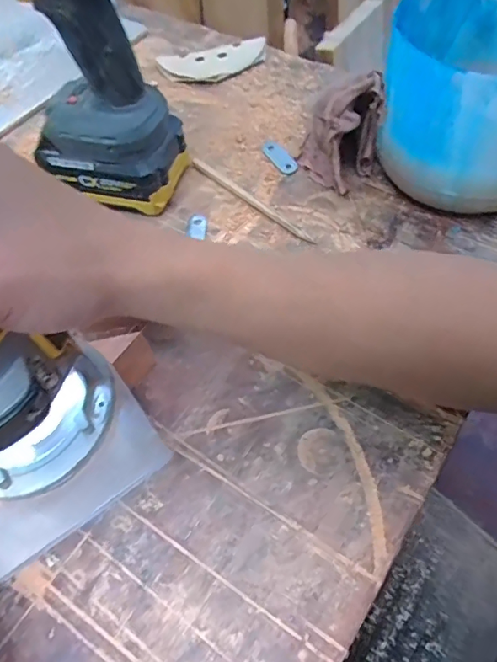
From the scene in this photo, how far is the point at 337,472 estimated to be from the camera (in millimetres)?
289

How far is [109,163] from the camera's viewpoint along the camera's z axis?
0.375 meters

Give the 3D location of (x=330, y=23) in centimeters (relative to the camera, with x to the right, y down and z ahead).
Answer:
(21.8, -81.7, 128.5)

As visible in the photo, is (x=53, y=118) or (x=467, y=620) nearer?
(x=53, y=118)

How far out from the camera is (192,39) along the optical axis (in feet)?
1.938

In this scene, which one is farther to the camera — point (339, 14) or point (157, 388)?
point (339, 14)

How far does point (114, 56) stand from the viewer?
1.090ft

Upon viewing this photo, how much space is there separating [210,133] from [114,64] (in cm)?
14.2

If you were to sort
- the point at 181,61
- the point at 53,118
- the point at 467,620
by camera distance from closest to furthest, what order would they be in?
the point at 53,118, the point at 467,620, the point at 181,61

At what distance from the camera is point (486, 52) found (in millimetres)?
392

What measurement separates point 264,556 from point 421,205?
0.290m

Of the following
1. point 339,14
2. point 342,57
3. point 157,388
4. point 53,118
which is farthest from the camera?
point 339,14

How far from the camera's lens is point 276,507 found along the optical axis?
0.923 ft

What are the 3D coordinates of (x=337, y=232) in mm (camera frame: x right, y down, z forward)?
(72, -80, 393)

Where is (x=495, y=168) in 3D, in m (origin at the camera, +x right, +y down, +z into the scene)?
(0.171, -0.113, 0.336)

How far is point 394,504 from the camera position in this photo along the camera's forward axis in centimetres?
27.8

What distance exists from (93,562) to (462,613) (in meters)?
0.393

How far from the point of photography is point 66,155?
0.388 m

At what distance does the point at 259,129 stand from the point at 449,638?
20.74 inches

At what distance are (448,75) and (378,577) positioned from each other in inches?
11.72

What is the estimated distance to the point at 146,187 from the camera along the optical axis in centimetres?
39.1

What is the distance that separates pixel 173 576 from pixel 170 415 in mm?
95

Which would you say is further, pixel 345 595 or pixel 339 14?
pixel 339 14
